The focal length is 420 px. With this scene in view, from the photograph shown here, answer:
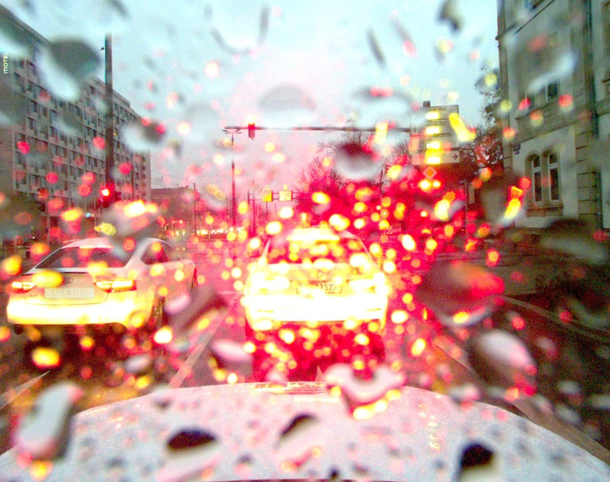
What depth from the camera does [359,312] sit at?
5.01 metres

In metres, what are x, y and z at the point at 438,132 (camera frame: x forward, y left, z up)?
(16.27, -5.02, 4.07)

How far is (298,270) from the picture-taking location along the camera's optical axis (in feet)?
16.4

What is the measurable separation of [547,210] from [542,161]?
181cm

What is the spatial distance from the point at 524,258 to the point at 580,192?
284 centimetres

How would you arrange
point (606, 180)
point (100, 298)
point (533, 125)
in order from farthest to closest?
point (533, 125) → point (606, 180) → point (100, 298)

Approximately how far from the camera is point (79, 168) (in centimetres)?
7559

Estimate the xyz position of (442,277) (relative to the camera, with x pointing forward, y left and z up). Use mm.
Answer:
(11476, -3565, -927)

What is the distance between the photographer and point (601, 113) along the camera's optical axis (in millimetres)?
13317

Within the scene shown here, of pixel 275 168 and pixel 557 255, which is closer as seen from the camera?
pixel 557 255

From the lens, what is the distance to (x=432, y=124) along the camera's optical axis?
16282 millimetres

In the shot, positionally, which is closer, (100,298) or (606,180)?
(100,298)

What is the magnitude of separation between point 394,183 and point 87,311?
13603mm

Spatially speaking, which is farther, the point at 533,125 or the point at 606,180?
the point at 533,125

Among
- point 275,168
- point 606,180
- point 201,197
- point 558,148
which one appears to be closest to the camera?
point 606,180

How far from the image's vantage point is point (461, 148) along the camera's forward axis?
53.0 feet

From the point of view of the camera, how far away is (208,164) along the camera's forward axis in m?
47.8

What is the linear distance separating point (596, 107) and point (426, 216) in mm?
62403

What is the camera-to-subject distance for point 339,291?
503 centimetres

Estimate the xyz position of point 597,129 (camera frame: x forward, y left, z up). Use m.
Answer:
(13.39, -8.89, 3.41)

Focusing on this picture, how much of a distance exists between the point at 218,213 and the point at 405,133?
3510 centimetres

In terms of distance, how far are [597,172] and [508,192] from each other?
506cm

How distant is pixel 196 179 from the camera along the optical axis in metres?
43.5
